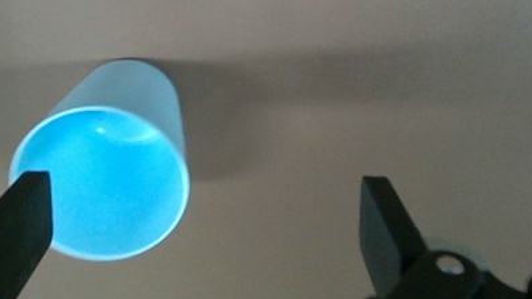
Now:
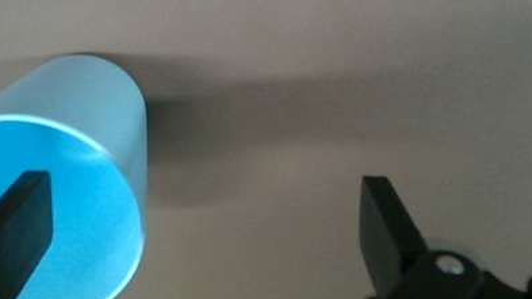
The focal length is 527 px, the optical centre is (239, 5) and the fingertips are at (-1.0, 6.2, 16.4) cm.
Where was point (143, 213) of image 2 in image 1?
[186, 178]
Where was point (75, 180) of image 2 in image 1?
[128, 158]
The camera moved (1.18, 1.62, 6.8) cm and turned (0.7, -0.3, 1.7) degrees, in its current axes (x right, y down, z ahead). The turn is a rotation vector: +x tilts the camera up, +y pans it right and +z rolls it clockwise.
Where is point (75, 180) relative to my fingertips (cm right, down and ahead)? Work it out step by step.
Same point in image 1: (128, 158)
Lens distortion: small
With the camera's turn undone = (128, 158) rotated by (-0.7, 0.3, -1.7) degrees = (135, 168)
Shift in x = 135 − 75 = 60 px
Pixels from centre = 135 − 239 = -104 px
Depth = (focal length × move right − pixels from centre × move ahead) / shift = (527 × 1.18 − (-104) × 6.8) / 60 = (621.86 − (-707.2)) / 60 = 1329.06 / 60 = 22.2 cm
Right of the camera = (x − centre x) × depth / focal length = (75 − 239) × 22.2 / 527 = -6.9 cm
Down from the camera = (y − centre y) × depth / focal length = (180 − 5) × 22.2 / 527 = 7.4 cm
Offset = (right, down, depth) − fingertips = (-6.9, 7.4, 22.2) − (-1.0, 6.2, 16.4) = (-5.9, 1.2, 5.8) cm
If I closed now, would that point be between the fingertips? no
